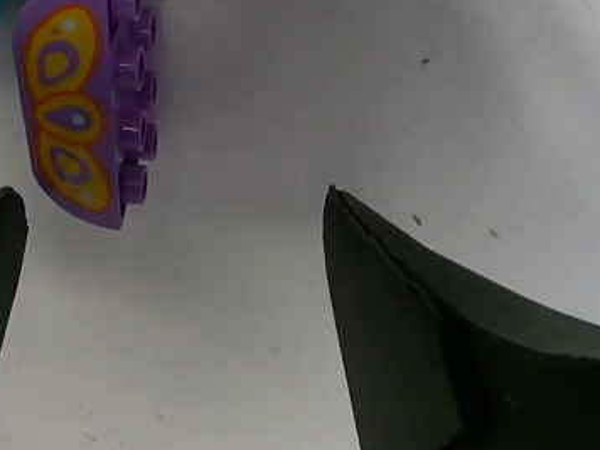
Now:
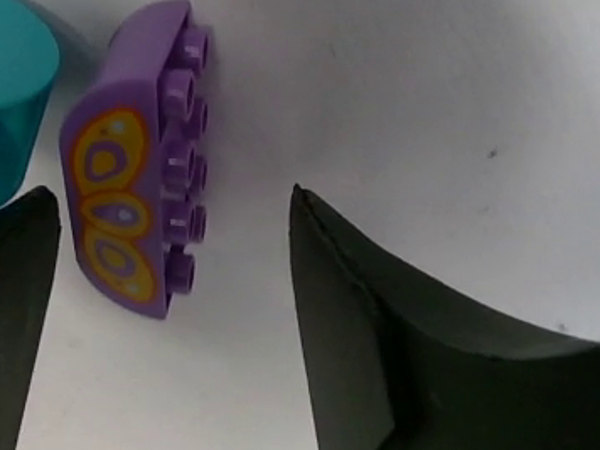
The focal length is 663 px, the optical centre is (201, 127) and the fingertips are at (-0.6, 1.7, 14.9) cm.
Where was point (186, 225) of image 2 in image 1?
[137, 134]
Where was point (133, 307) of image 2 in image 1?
[89, 217]
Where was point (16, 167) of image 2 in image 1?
out of view
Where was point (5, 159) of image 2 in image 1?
out of view
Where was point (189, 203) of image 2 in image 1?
[140, 109]
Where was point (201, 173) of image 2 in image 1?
[151, 87]
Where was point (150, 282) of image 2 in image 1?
[105, 190]
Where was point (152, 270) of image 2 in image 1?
[106, 177]
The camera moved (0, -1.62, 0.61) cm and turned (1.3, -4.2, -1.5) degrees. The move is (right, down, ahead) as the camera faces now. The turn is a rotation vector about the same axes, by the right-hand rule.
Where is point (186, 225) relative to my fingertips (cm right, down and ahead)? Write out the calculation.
Match in image 1: (137, 134)
Lens distortion: small
Without the rotation = (137, 134) rotated by (-1.3, 4.2, 1.5) degrees = (185, 148)
Parallax in y = 148 - 225 = -77 px
Pixels from centre = 148 - 127 = 21 px
Depth = (focal length * move down - pixels from centre * move ahead) / parallax = (663 * (-1.62) - 21 * 0.61) / (-77) = (-1074.06 - 12.81) / (-77) = -1086.87 / (-77) = 14.1 cm
Right of the camera = (x - centre x) * depth / focal length = (186 - 201) * 14.1 / 663 = -0.3 cm
Down from the camera = (y - centre y) * depth / focal length = (225 - 127) * 14.1 / 663 = 2.1 cm
Offset = (right, down, depth) - fingertips = (-0.3, 2.1, 14.1) - (-0.6, 1.7, 14.9) = (0.3, 0.4, -0.8) cm
Is that point where the fingertips would close? yes
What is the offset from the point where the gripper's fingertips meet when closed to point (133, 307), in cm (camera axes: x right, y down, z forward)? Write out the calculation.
Match in image 1: (89, 217)
Lens distortion: small
Without the rotation = (89, 217) rotated by (-1.3, 4.2, 1.5) degrees = (136, 229)
Parallax in y = 229 - 307 = -78 px
Pixels from centre = 229 - 127 = 102 px
Depth = (focal length * move down - pixels from centre * move ahead) / parallax = (663 * (-1.62) - 102 * 0.61) / (-78) = (-1074.06 - 62.22) / (-78) = -1136.28 / (-78) = 14.6 cm
Right of the camera = (x - centre x) * depth / focal length = (133 - 201) * 14.6 / 663 = -1.5 cm
Down from the camera = (y - centre y) * depth / focal length = (307 - 127) * 14.6 / 663 = 4.0 cm
Offset = (right, down, depth) - fingertips = (-1.5, 4.0, 14.6) - (-0.6, 1.7, 14.9) = (-0.9, 2.3, -0.3) cm
Is that point where the fingertips would close? maybe
